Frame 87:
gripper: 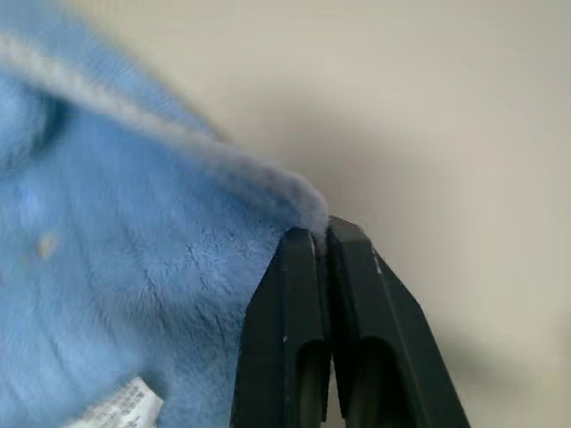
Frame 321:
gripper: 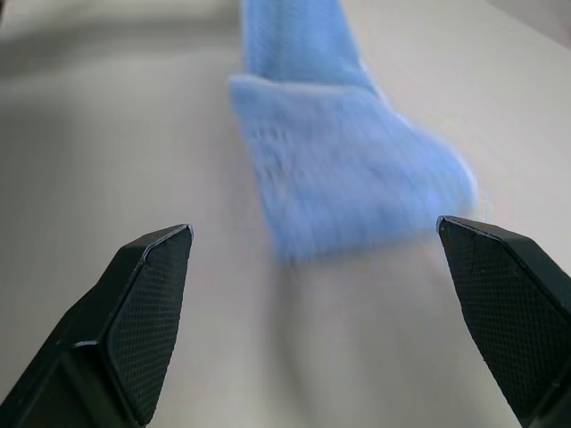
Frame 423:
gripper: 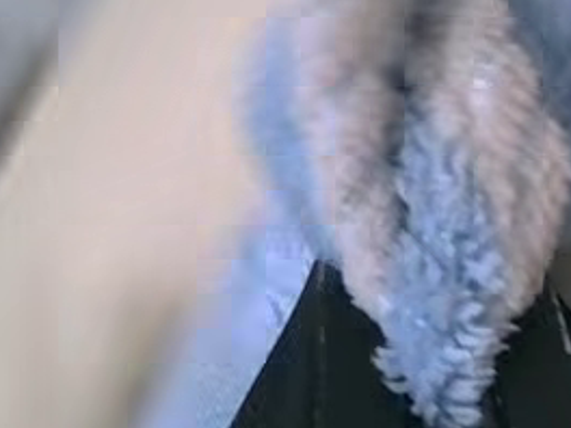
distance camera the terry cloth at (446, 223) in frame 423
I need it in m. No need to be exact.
0.07 m.

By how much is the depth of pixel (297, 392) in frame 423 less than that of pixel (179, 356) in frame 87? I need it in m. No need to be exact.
0.03 m.

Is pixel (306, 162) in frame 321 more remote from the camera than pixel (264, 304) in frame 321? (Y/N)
Y.

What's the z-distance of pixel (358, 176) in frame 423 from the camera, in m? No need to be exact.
0.07 m.

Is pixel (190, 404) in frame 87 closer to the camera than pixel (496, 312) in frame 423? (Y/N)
N.

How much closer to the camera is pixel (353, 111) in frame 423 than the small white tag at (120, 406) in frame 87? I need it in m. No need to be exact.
0.03 m.

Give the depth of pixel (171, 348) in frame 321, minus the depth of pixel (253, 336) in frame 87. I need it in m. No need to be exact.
0.02 m.

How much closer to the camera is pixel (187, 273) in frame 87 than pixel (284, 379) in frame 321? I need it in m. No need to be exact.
0.03 m.

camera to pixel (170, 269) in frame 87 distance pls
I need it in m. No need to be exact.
0.10 m.

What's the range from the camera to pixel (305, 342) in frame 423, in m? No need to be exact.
0.07 m.

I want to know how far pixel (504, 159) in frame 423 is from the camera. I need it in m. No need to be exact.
0.07 m.

